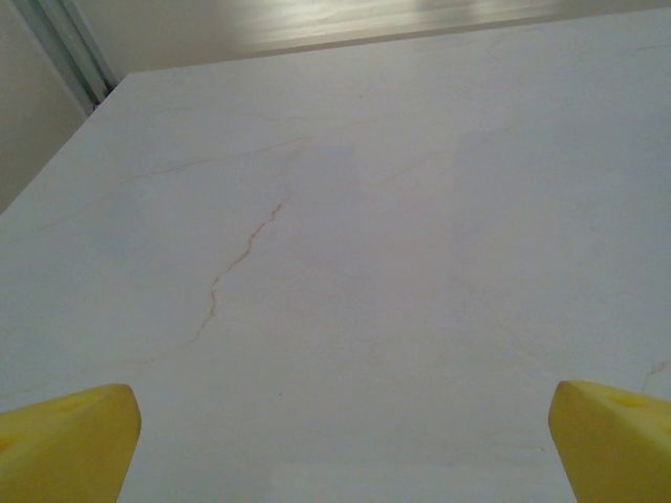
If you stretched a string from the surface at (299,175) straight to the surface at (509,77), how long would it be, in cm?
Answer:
About 18.2 centimetres
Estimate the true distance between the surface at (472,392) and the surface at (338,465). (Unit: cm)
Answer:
About 5.9 centimetres
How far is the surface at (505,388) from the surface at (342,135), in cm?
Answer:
About 20.2 centimetres
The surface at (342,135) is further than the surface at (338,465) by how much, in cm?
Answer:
About 14.5 centimetres
